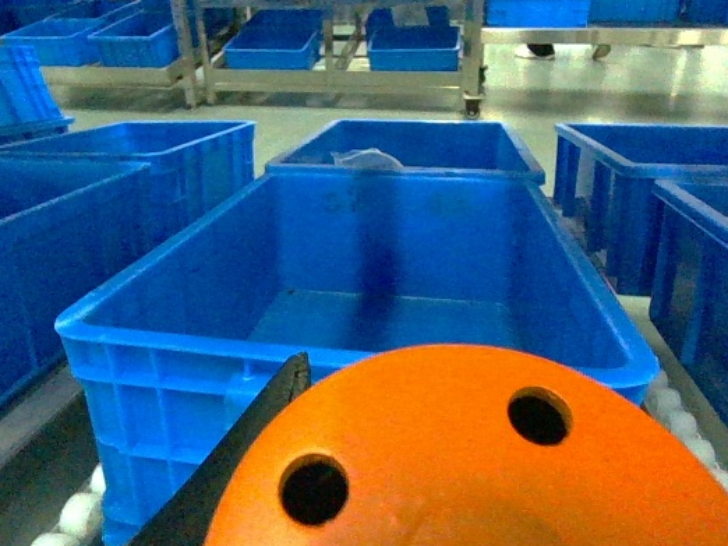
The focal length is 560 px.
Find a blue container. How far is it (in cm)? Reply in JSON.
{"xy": [343, 268], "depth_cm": 71.3}
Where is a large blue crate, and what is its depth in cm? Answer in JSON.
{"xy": [2, 242], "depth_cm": 49.7}
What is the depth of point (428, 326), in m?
0.648
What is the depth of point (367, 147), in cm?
110.2
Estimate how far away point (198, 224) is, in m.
0.494
